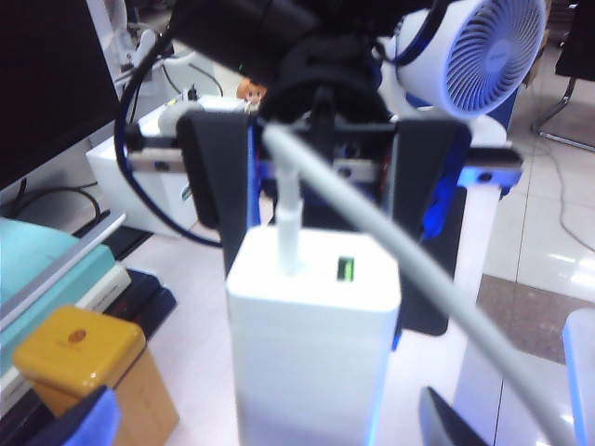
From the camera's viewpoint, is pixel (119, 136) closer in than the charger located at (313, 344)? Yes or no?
No
